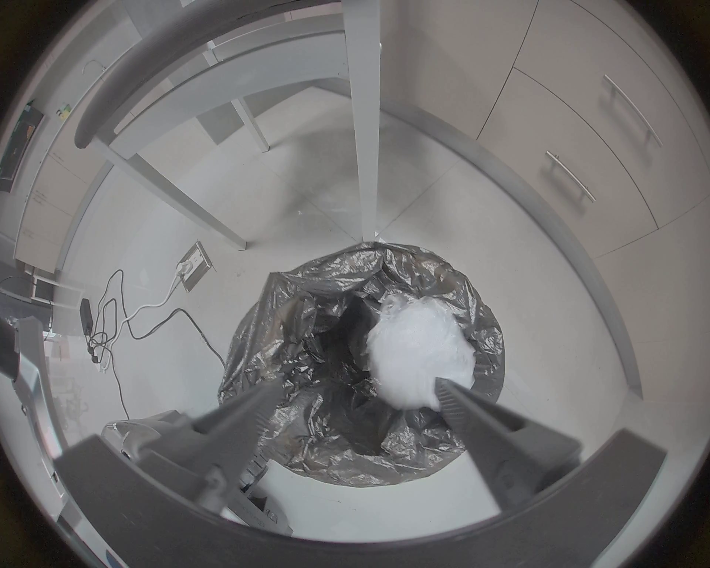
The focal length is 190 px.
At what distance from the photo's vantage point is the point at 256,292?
1.425ft

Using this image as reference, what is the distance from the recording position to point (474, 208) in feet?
1.509

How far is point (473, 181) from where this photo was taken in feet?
1.579

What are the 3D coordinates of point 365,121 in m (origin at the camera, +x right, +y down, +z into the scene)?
(0.010, -0.162, 0.156)

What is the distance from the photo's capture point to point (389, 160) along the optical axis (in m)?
0.505

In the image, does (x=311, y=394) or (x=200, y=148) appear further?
(x=200, y=148)

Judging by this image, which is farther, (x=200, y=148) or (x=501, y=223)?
(x=200, y=148)

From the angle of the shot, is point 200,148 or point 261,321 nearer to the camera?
point 261,321

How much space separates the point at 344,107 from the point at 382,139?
258 mm

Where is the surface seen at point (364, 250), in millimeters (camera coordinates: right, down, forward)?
(8, -31, 175)

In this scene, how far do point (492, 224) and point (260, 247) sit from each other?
0.624 meters

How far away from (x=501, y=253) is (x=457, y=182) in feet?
0.773

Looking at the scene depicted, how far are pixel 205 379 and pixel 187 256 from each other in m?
0.364

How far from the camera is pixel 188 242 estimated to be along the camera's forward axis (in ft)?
1.576

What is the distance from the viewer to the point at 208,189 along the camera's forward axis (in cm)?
52.3

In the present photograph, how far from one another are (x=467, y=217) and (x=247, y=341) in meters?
0.545

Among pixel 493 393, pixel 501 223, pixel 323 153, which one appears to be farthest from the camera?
pixel 323 153

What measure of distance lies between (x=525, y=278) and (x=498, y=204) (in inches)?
8.90

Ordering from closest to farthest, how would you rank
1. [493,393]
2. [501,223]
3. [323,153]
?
[493,393]
[501,223]
[323,153]

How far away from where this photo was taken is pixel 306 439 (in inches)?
5.40

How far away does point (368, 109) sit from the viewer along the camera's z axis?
0.469 ft

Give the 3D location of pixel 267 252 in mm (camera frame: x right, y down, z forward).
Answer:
(-222, -78, 456)

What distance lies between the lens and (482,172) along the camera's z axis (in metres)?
0.488
